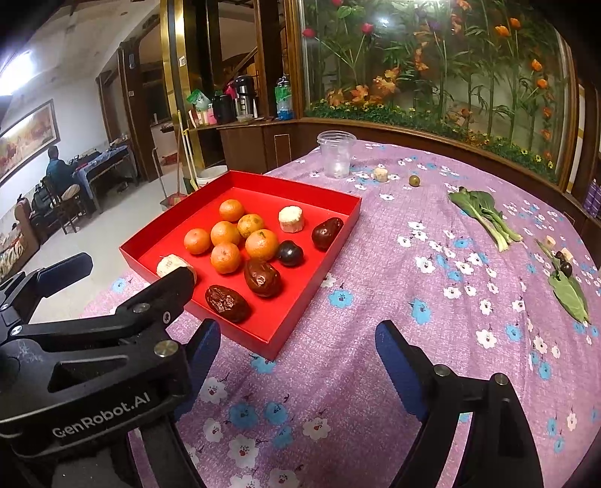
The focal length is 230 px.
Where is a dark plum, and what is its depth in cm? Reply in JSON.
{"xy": [290, 253], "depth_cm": 23.9}
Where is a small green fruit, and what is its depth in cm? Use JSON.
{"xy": [414, 180], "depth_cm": 40.0}
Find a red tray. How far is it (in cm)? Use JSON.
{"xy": [319, 268], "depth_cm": 20.7}
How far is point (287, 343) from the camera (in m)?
0.184
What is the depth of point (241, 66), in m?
1.425
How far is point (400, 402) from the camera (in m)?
0.134
